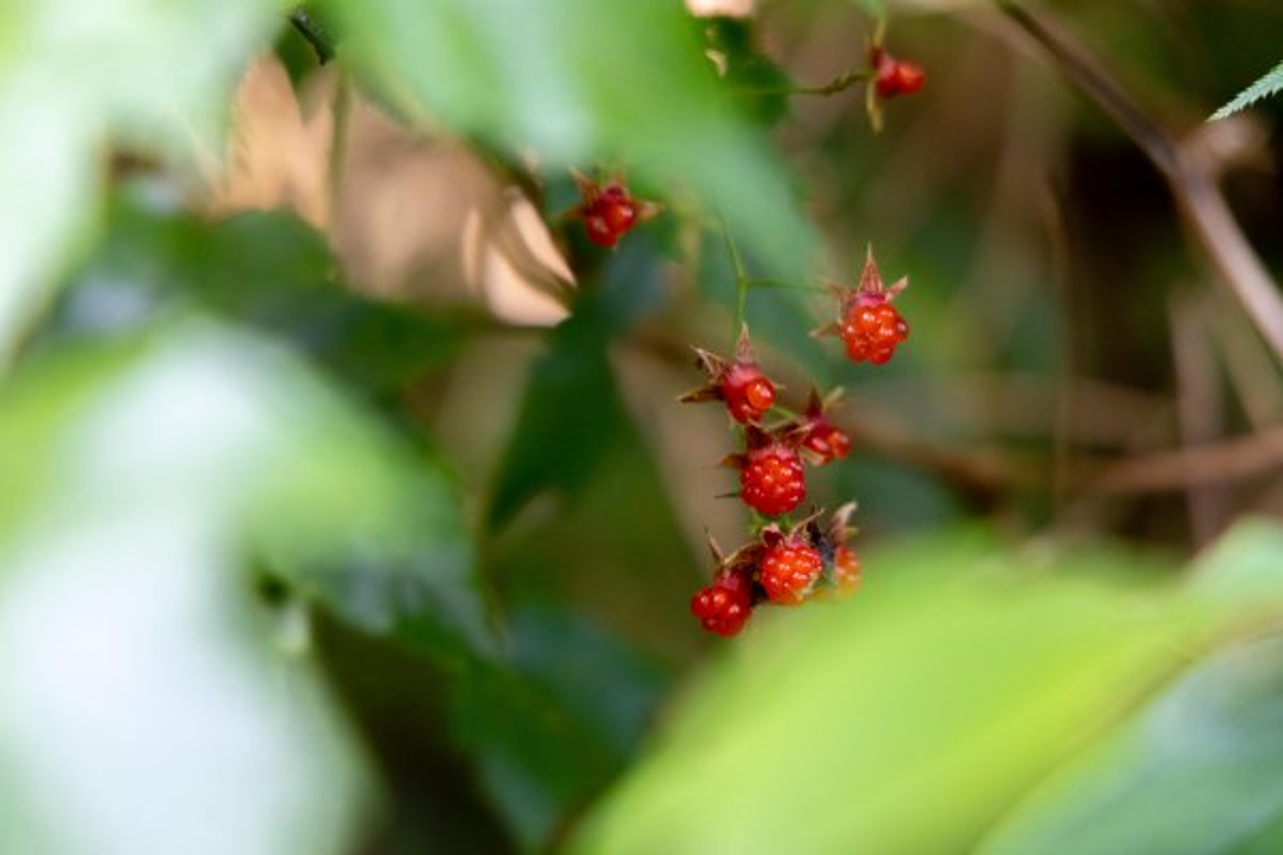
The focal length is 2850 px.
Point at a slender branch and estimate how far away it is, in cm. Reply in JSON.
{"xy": [813, 90], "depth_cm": 43.6}
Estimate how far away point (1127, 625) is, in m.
0.28
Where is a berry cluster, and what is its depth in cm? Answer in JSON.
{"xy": [773, 499], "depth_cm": 41.5}
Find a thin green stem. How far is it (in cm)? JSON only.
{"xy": [738, 276], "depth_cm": 41.8}
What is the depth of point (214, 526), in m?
0.28
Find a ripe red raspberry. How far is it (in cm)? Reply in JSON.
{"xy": [869, 317], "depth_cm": 42.5}
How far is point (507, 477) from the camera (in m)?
0.53
